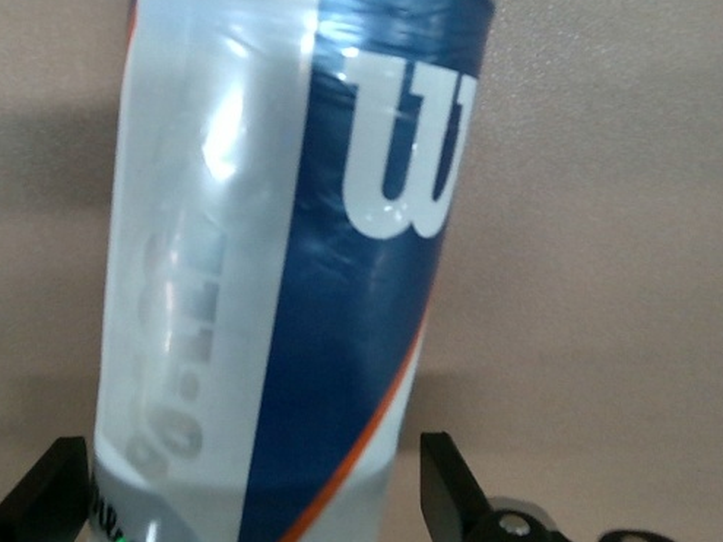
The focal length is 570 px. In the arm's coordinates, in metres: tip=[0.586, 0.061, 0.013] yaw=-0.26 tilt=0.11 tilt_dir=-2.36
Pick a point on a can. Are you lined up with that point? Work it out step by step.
Can: at (289, 253)
Where the gripper would land: (255, 446)
Gap right in the picture ≈ 0.013 m
Gap up in the picture ≈ 0.070 m
Picture right, in the arm's axes = (cos(yaw), sin(yaw)) = (cos(-0.26), sin(-0.26)) = (0.966, -0.257)
Picture up, in the arm's axes = (-sin(yaw), cos(yaw)) = (0.257, 0.966)
Move = gap right × picture right + gap up × picture up = 0.013 × (0.966, -0.257) + 0.070 × (0.257, 0.966) = (0.031, 0.064) m
Goal = tip + move = (0.586, 0.061) + (0.031, 0.064) = (0.617, 0.125) m
Distance to move = √(0.031² + 0.064²) = 0.071 m
Lined up (within 0.02 m)? 0.071 ≥ 0.02, so no
